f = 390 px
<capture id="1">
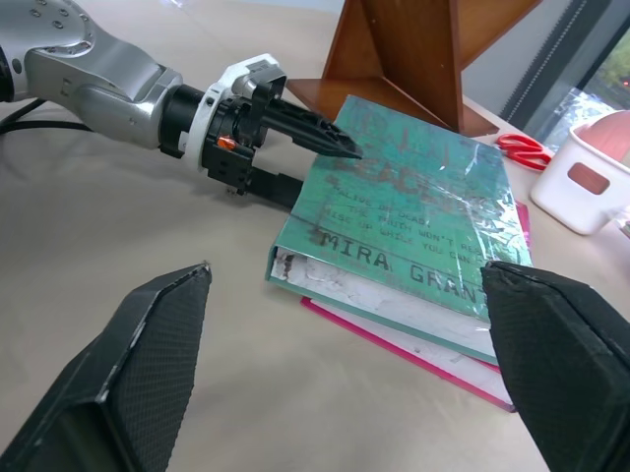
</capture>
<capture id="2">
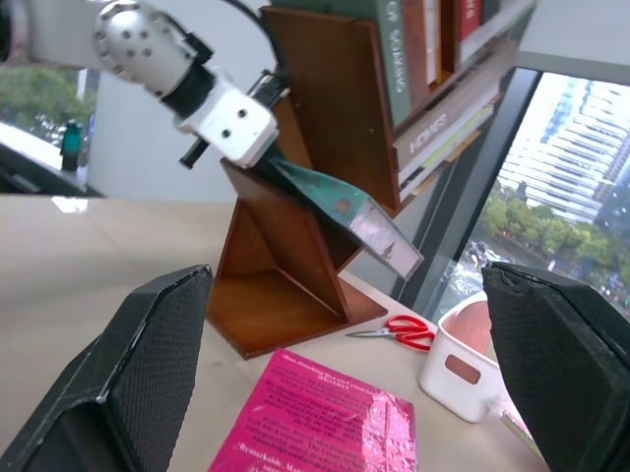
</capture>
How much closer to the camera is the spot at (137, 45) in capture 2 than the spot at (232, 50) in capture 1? 248 millimetres.
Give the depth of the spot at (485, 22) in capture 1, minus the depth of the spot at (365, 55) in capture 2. 85 millimetres.
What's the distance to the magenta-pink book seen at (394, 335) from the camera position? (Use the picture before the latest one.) 248 millimetres.
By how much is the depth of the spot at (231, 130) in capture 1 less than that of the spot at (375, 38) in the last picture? 65 millimetres.
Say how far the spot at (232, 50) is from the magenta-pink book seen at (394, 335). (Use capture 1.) 446 millimetres.
